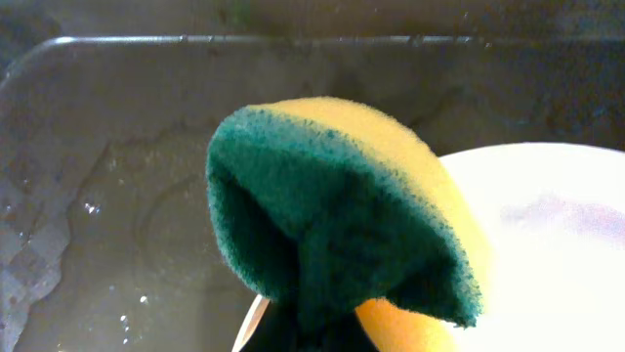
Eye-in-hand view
Operator: Would the green-yellow sponge seen at (341,225) be farther from the viewpoint than the spot at pixel (97,56)? Answer yes or no.
Robot: No.
Operator: How far is the green-yellow sponge seen at (341,225) from the spot at pixel (97,56)?
Robot: 0.112 m.
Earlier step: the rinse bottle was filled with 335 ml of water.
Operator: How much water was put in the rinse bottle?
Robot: The rinse bottle was filled with 335 ml of water.
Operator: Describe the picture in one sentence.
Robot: A bent two-coloured sponge is seen close up in front of a white dish and a dark, wet surface.
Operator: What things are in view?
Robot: sponge, white dish, dark wet basin or tray
Operator: How much extra depth does the spot at pixel (123,255) have over the spot at pixel (363,262)?
Robot: 0.049 m.
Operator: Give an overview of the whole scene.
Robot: A folded cleaning sponge with a dark scouring side and a softer, brighter side fills the middle of the view. Behind it, a white dish sits at the right on a dark, wet surface with a raised rim. Water droplets and some patches of suds are scattered over the surface.
